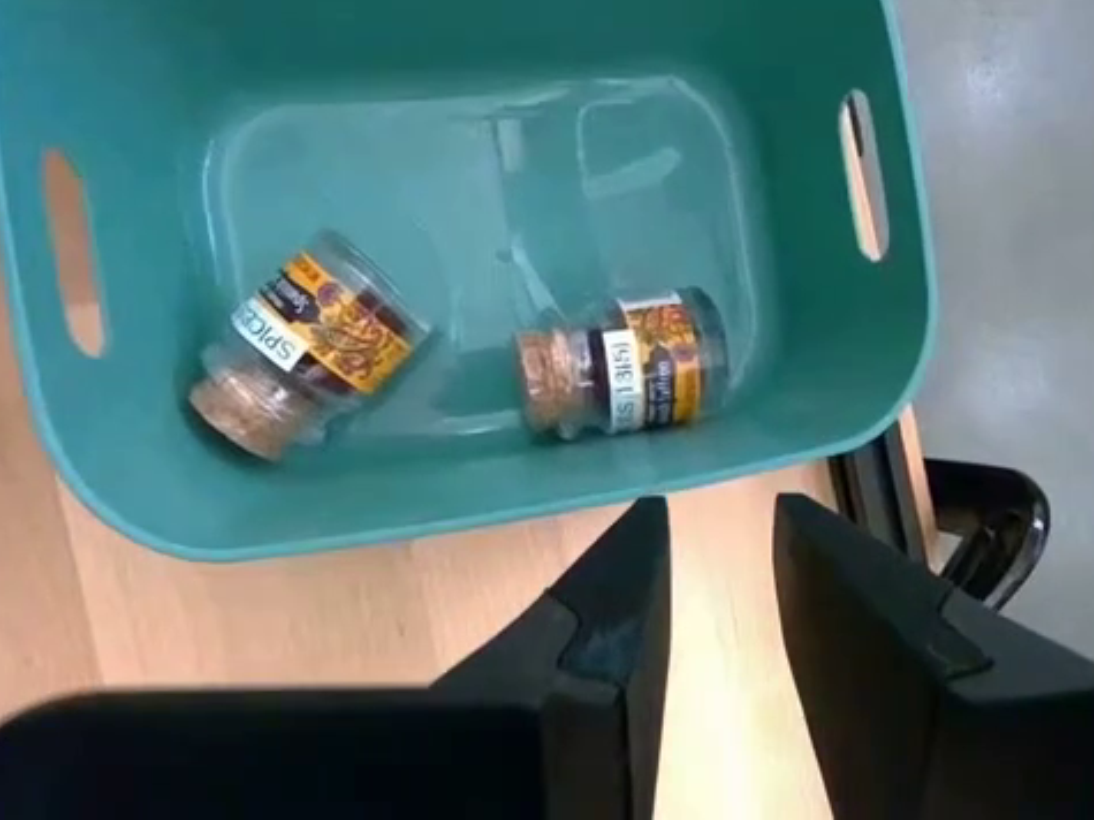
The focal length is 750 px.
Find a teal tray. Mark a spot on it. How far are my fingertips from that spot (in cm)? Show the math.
Where the fingertips would meet: pixel (713, 533), depth ≈ 10.9 cm
Teal tray: pixel (811, 337), depth ≈ 23.8 cm
Ahead = object depth − fingertip depth = 23.8 − 10.9 = 12.9 cm
Right of the fingertips ≈ 4.4 cm
Down from the fingertips ≈ -4.0 cm
Total distance = √(ahead² + right² + down²) = √(12.9² + 4.4² + (-4.0)²) = 14.2 cm
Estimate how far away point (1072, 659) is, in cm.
6.2
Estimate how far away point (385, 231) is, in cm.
24.2
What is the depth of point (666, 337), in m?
0.216
